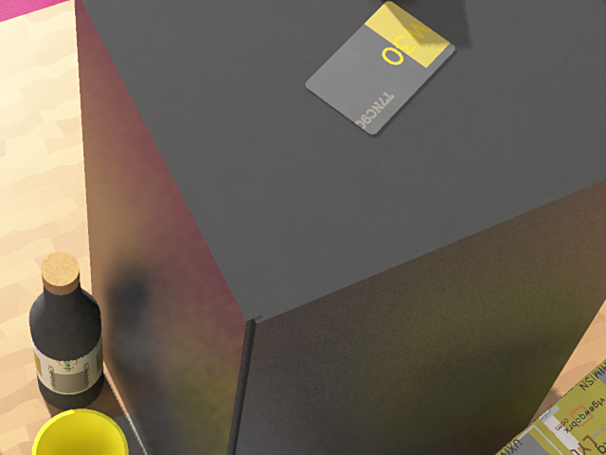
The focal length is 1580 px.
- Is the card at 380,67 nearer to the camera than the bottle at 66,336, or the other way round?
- The card, I think.
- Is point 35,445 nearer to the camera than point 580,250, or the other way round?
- Point 580,250, I think.
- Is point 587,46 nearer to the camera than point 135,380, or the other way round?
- Point 587,46, I think.
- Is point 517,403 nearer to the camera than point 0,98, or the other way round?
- Point 517,403, I think.
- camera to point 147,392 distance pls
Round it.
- Around 1.3 metres.
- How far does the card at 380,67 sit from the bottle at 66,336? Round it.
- About 0.5 metres apart.
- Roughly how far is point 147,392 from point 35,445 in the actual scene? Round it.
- ~0.1 metres
